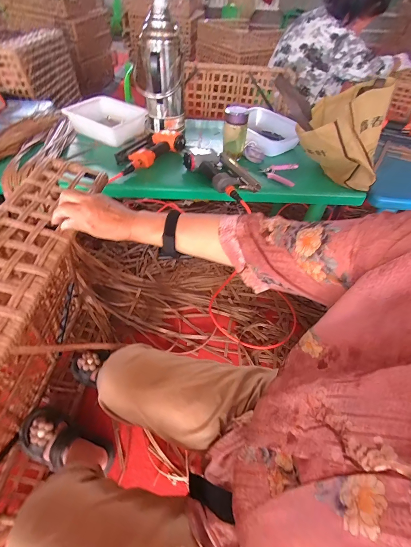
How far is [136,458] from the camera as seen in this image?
74.3 cm

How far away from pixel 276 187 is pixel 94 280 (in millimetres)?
768

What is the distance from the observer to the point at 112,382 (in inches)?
17.00

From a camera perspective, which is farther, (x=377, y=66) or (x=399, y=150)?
(x=377, y=66)

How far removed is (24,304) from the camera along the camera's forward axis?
1.175ft

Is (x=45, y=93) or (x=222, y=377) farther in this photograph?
(x=45, y=93)

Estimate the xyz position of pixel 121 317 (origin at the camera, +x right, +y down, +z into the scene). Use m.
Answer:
(-0.317, 0.168, 0.997)

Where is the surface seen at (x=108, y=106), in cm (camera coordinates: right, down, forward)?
(-38.7, -66.3, 104.5)

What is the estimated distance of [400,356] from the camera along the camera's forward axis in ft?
0.688

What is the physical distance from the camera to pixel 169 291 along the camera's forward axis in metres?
1.112

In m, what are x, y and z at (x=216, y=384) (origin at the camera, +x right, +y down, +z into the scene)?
(0.019, 0.188, 0.444)

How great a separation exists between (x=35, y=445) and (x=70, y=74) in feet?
6.707

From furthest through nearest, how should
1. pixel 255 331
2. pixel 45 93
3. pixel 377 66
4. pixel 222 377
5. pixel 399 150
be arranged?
pixel 377 66 → pixel 45 93 → pixel 399 150 → pixel 255 331 → pixel 222 377

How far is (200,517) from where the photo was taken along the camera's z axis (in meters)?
0.360

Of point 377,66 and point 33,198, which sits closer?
point 33,198

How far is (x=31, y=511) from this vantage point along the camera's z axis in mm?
326

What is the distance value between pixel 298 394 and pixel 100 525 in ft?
0.993

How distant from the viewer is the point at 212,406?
0.431 meters

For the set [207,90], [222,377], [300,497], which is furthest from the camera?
[207,90]

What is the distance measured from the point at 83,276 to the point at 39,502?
803mm

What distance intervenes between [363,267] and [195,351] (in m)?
0.787

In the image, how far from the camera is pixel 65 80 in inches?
63.74
